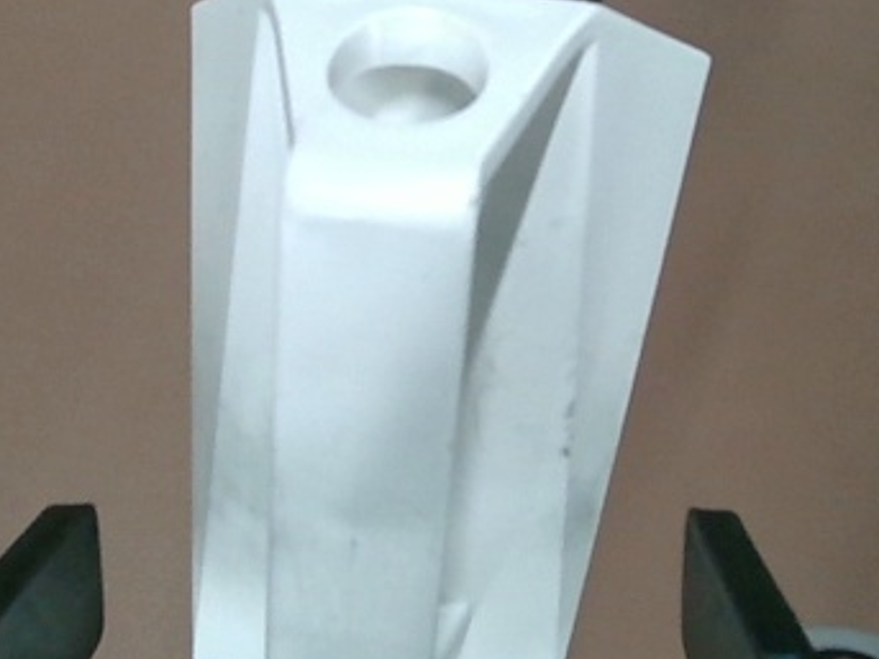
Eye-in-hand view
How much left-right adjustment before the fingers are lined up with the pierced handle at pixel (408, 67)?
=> 0.3 cm to the right
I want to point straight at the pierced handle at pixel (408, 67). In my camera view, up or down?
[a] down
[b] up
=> b
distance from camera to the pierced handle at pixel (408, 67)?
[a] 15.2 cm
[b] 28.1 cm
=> a
